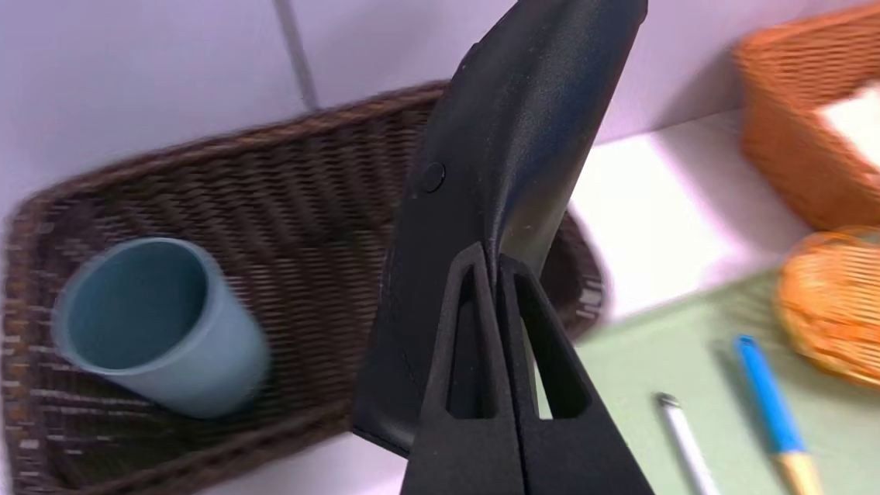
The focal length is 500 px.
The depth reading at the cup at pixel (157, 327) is 11.2 inches.
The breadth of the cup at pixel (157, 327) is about 3.0 inches.
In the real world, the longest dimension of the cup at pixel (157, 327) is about 4.7 inches.
